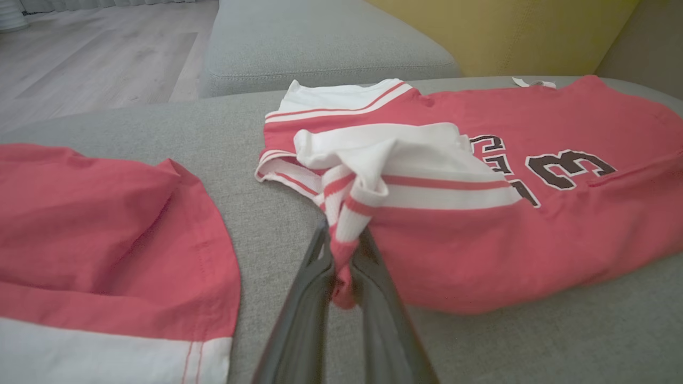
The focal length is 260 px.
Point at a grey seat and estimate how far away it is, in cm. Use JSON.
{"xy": [318, 41], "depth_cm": 51.6}
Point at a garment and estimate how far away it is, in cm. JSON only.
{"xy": [579, 142], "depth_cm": 23.5}
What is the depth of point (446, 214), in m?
0.11
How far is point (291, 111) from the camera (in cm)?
25.2
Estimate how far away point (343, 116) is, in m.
0.24
